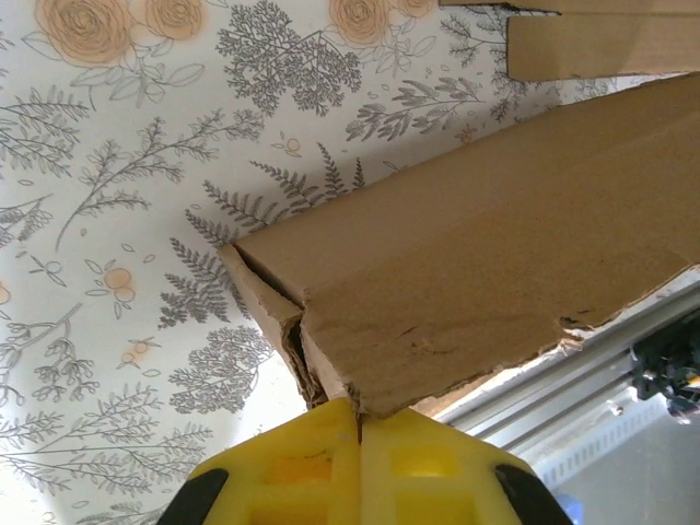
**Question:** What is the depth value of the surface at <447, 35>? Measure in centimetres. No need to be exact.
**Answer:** Roughly 28 centimetres

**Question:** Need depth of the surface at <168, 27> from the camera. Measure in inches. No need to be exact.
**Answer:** Roughly 9 inches

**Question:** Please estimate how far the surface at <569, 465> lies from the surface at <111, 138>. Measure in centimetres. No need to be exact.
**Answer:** Roughly 51 centimetres

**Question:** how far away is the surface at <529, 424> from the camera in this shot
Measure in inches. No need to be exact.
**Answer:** Roughly 16 inches

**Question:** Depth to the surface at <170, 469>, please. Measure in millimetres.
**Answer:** Roughly 271 millimetres

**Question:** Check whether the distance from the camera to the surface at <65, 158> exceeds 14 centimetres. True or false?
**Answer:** True

